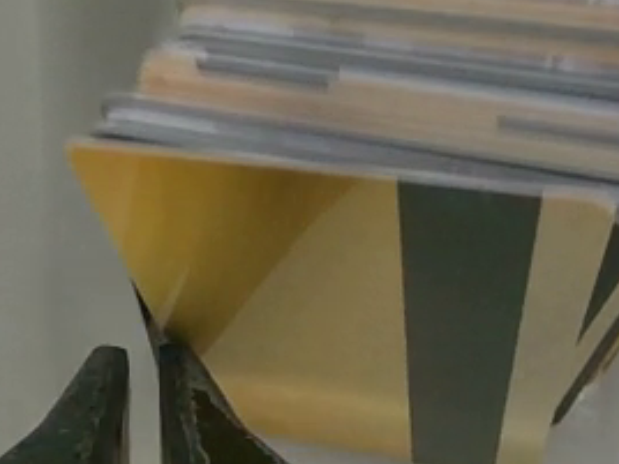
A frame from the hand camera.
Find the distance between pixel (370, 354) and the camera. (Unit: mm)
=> 130 millimetres
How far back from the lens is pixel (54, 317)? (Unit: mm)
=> 176 millimetres
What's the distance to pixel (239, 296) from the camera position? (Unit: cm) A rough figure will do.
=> 13 centimetres
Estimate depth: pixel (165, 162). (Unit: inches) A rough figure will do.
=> 4 inches
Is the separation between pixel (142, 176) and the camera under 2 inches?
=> Nope
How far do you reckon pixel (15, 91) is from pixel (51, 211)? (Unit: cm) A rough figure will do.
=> 2 centimetres
